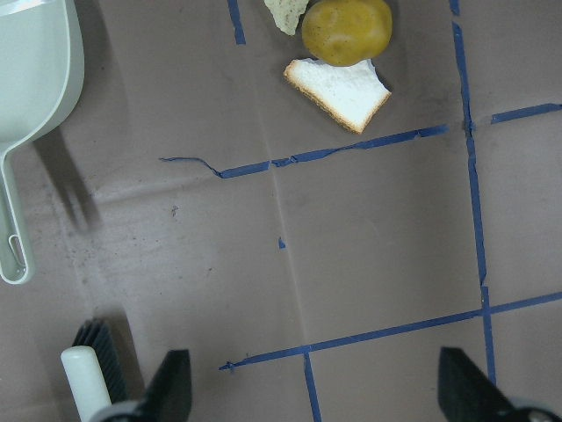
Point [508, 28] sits 45.4 centimetres from the camera.
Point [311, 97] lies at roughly 45.0 centimetres from the camera.
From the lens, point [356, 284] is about 50.8 centimetres away.
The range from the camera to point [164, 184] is 47.4 centimetres.
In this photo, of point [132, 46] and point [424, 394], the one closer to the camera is point [132, 46].
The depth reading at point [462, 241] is 50.2 centimetres.
